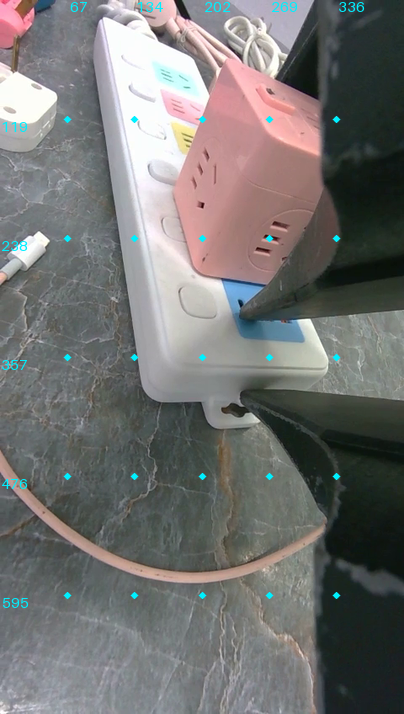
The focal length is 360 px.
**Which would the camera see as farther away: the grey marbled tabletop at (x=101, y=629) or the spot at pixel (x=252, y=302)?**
The spot at pixel (x=252, y=302)

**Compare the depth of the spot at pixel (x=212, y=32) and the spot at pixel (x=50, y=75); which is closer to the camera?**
The spot at pixel (x=50, y=75)

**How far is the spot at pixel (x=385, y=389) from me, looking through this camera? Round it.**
22 cm

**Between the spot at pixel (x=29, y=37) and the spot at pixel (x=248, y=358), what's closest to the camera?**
The spot at pixel (x=248, y=358)

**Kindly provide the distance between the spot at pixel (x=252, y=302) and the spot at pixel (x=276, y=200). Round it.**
4 cm

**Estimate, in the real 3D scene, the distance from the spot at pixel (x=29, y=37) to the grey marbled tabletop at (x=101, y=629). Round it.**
36 cm

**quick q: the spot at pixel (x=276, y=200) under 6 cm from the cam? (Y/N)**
N

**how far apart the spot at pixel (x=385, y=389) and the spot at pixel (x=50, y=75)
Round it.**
30 cm

